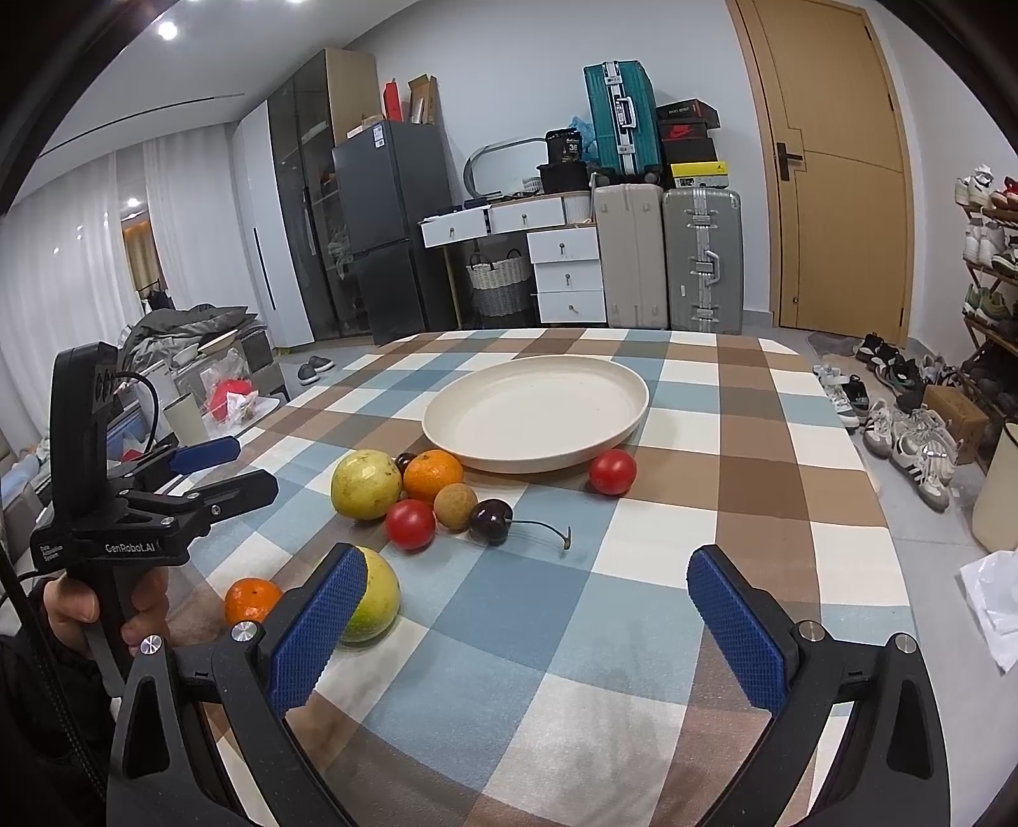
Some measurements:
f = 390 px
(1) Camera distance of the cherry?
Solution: approximately 8.7 inches
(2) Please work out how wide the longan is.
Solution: approximately 1.0 inches
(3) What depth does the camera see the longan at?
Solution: approximately 9.1 inches
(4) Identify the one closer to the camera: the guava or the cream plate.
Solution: the guava
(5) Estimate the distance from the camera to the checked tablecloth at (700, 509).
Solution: approximately 8.9 inches
